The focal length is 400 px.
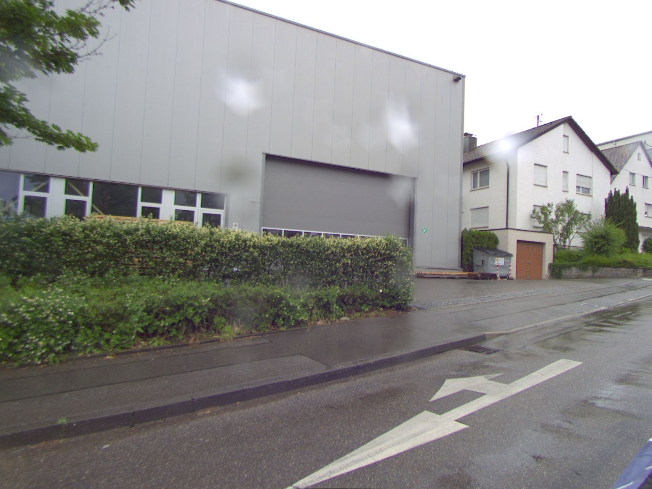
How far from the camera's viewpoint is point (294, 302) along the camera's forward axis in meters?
7.00

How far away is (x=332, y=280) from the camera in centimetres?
830

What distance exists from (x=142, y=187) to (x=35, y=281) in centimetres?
989

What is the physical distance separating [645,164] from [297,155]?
39.6 meters

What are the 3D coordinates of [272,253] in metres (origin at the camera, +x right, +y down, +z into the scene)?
(-1.04, 0.16, 7.82)

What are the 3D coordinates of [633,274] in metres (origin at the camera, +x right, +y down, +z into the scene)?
(15.77, 1.46, 20.35)

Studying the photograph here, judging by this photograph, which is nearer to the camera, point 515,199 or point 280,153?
point 280,153

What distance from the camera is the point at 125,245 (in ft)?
23.3

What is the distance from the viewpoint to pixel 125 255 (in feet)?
23.1

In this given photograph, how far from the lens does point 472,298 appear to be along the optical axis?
11.2 metres

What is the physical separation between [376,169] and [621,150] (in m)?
34.8

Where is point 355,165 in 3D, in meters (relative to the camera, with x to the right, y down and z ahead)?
(1.41, -3.66, 19.34)

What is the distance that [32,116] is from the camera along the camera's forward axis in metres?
6.54

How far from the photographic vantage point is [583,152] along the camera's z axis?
29.0 meters

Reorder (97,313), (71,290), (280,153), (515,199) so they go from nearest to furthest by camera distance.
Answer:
(97,313)
(71,290)
(280,153)
(515,199)

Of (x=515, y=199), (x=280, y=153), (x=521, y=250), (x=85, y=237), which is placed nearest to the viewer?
(x=85, y=237)

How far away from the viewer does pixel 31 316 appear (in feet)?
16.4

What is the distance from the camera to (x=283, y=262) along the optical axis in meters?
7.96

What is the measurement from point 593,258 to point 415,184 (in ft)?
35.5

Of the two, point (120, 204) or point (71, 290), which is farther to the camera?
point (120, 204)

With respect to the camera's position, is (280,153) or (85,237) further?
(280,153)

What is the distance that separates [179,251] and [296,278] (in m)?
2.28

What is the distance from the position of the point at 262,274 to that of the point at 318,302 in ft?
4.18
